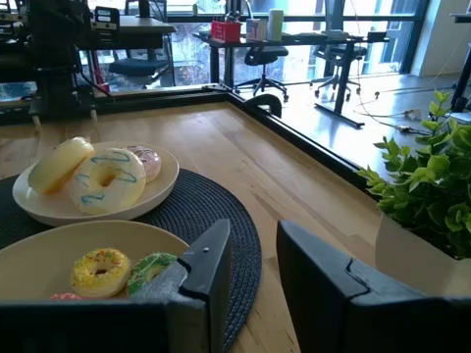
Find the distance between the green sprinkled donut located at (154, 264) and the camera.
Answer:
25.8 centimetres
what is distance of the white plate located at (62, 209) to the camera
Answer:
36.1 centimetres
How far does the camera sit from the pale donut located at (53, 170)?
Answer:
35.2 centimetres
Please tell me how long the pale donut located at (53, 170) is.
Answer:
8.0 centimetres
